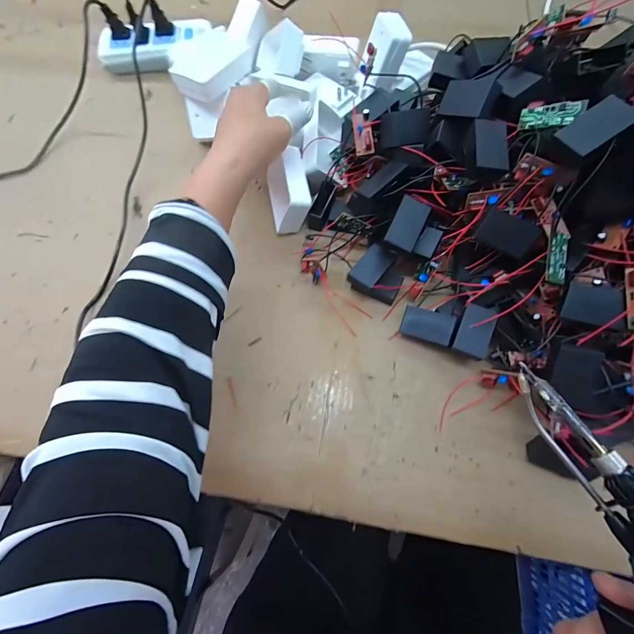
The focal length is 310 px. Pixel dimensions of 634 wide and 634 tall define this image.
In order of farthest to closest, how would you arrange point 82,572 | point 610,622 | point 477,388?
1. point 477,388
2. point 610,622
3. point 82,572

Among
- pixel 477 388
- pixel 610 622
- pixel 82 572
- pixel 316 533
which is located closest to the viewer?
pixel 82 572

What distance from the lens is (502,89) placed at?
275 mm

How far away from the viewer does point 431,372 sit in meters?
0.313

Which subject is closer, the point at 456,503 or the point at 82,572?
the point at 82,572

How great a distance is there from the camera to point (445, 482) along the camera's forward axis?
277 millimetres

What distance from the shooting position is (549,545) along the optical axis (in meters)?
0.257

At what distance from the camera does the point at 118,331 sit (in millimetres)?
190

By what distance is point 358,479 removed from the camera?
281mm

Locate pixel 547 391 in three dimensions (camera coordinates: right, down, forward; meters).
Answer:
(0.137, 0.044, 0.187)

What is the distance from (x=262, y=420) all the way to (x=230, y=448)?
3.8cm

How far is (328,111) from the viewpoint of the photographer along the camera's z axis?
370 millimetres

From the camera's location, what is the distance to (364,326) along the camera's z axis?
1.087 ft

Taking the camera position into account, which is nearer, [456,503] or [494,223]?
[456,503]

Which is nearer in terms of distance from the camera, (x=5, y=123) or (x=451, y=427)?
(x=451, y=427)

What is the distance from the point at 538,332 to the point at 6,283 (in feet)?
1.897

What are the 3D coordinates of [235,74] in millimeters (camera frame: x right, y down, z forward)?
(-101, -300, 387)

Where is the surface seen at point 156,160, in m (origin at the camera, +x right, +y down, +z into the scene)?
(-0.213, -0.208, 0.416)

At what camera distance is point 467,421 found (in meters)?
0.296

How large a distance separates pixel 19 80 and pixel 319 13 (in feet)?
1.606

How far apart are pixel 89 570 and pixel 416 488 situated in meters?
0.236

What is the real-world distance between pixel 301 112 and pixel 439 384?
12.08 inches

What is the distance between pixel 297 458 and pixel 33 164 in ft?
1.732
